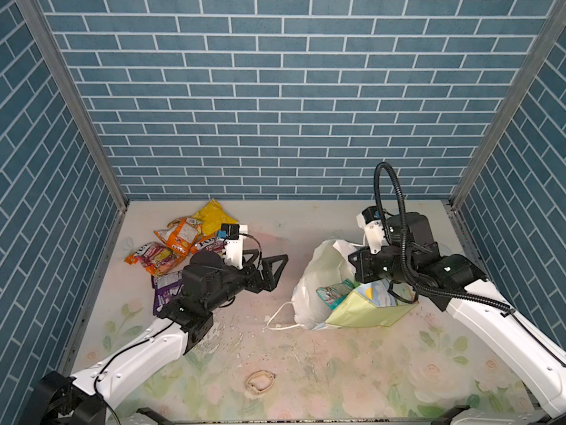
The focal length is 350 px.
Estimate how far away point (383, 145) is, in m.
1.11
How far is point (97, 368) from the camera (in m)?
0.47
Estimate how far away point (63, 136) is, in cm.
95.1
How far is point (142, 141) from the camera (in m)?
1.10
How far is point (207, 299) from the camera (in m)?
0.66
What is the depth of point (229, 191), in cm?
126.5
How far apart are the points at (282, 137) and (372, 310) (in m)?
0.59
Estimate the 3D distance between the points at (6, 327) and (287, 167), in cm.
85.2
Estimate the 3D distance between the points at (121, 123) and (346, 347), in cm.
90.7
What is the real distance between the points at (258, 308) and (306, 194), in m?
0.48
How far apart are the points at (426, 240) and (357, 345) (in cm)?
43.3
